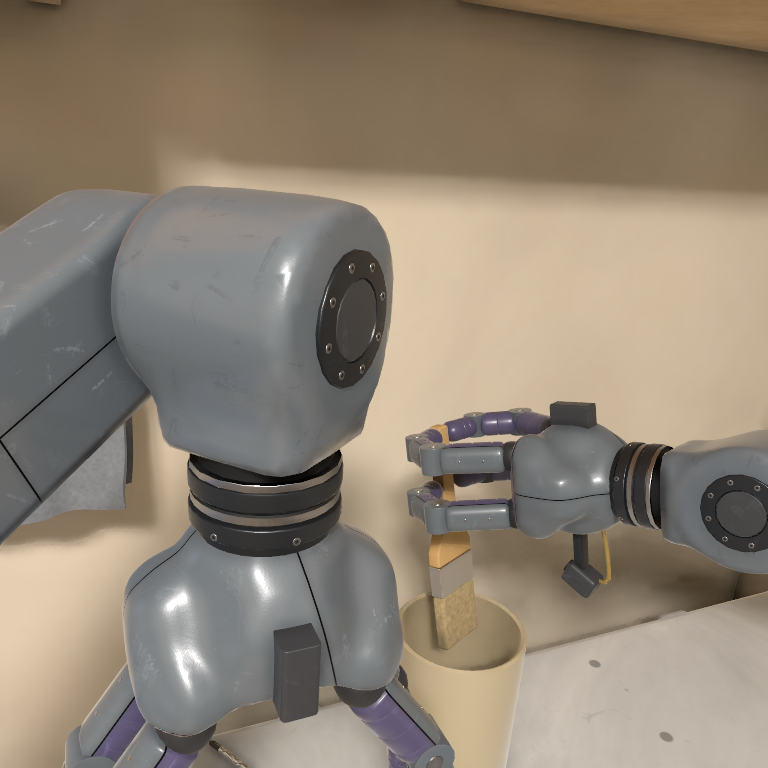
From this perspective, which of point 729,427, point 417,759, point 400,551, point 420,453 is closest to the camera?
point 417,759

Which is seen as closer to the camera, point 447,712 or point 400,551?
point 447,712

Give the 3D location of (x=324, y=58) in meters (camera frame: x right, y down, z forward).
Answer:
(-0.056, -0.306, 0.669)

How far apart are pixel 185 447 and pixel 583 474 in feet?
1.06

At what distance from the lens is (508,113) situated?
762mm

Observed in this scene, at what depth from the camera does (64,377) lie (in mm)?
239

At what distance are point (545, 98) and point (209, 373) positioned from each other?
26.20 inches

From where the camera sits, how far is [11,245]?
248 mm

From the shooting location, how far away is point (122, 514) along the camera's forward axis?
730 mm

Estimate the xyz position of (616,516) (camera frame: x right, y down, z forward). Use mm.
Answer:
(164, 94, 504)

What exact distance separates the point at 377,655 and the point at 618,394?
0.75 meters

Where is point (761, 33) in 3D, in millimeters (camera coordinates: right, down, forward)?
(404, -375, 762)

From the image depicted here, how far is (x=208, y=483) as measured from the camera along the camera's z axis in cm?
25.5

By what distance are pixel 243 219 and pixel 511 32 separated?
24.56 inches

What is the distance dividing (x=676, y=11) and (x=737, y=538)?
52.1cm

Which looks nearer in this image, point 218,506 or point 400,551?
point 218,506

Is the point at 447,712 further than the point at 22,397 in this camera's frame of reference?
Yes

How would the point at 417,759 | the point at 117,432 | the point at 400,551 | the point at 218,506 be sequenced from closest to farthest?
1. the point at 218,506
2. the point at 417,759
3. the point at 117,432
4. the point at 400,551

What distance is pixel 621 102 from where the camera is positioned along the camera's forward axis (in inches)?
32.02

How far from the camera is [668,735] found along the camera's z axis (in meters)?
0.74

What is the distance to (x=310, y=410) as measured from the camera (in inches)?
9.08

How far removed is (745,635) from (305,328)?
91.3 cm

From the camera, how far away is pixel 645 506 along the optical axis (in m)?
0.48
